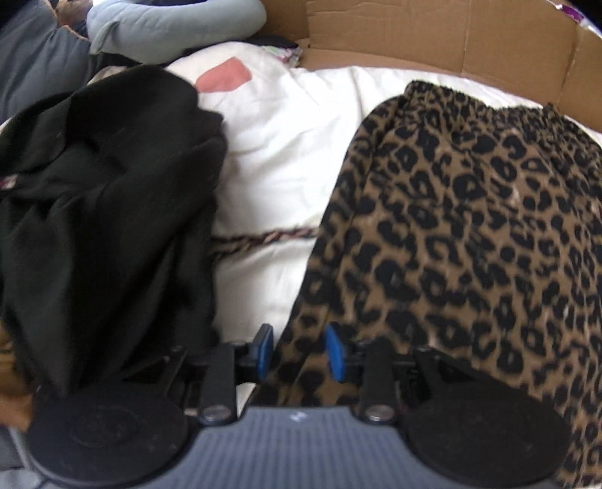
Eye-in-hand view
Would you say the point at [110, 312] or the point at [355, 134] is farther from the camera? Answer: It's the point at [355, 134].
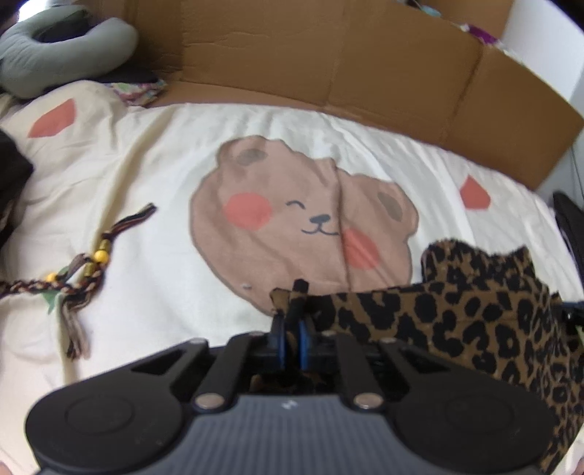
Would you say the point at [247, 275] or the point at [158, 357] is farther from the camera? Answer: It's the point at [247, 275].
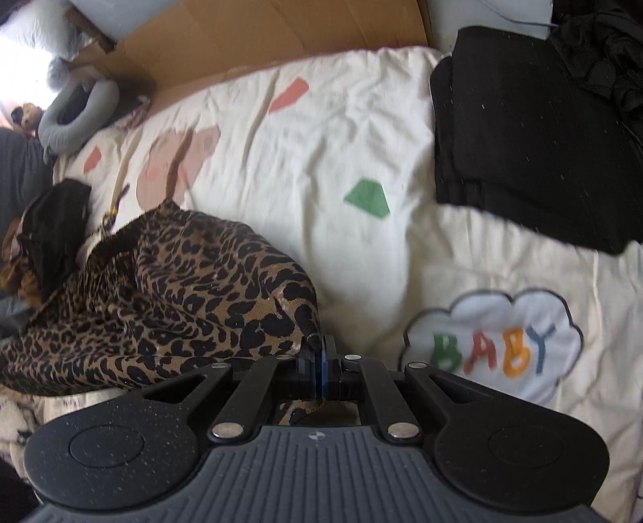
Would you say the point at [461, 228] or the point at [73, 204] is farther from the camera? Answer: It's the point at [73, 204].
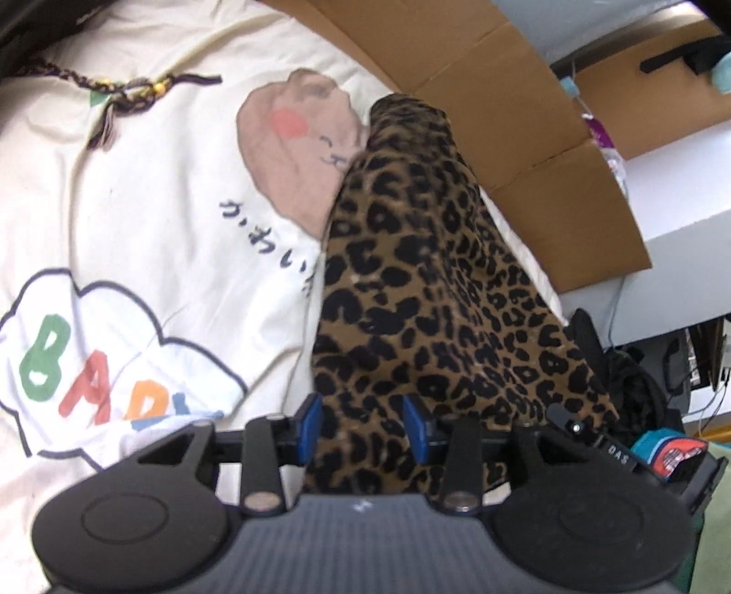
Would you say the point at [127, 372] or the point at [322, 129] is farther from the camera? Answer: It's the point at [322, 129].
